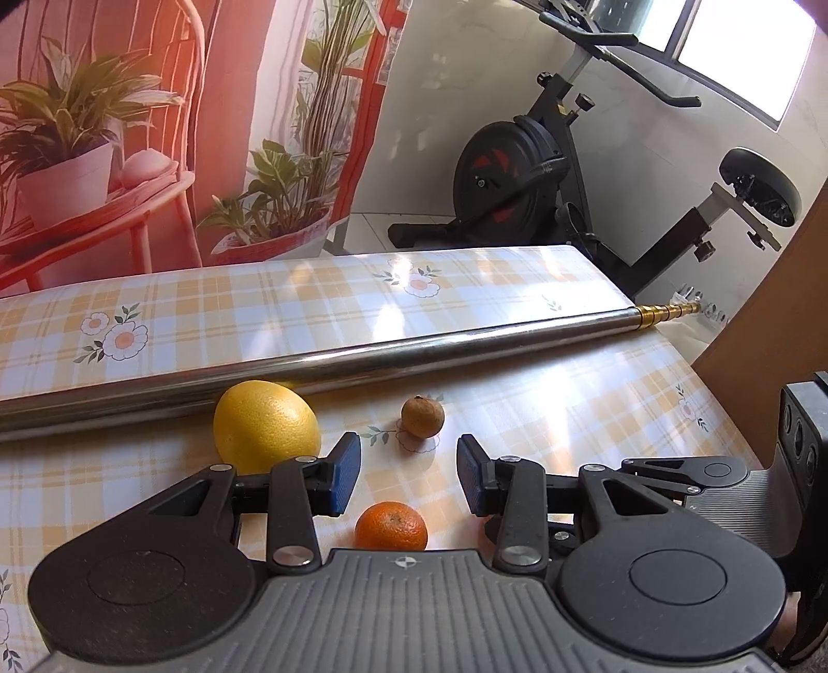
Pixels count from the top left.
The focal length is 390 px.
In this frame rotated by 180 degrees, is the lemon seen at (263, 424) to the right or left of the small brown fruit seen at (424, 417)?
right
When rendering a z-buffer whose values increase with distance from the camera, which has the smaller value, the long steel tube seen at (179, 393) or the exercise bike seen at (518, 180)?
the long steel tube
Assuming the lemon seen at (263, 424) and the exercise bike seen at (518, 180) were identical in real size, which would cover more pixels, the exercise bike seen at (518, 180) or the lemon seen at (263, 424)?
the lemon
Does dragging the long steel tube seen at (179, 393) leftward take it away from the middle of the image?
yes
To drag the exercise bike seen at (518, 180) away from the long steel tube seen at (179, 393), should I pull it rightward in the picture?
yes
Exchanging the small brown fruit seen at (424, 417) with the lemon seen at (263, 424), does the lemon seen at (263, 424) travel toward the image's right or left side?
right
